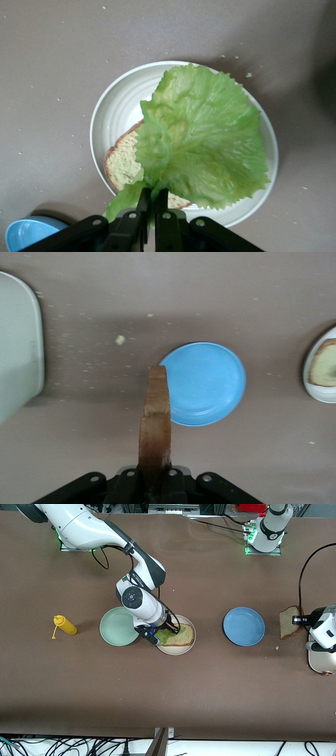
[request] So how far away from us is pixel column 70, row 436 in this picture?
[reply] 19.0 inches.
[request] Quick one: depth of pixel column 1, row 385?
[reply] 11.0 inches.
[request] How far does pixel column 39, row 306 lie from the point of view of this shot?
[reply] 14.1 inches.
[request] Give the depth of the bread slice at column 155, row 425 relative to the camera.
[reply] 4.6 inches.
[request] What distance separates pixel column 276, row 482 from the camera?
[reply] 24.4 inches.
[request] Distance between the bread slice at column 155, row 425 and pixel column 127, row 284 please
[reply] 12.5 inches.
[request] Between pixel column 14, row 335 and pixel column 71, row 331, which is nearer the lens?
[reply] Pixel column 14, row 335.
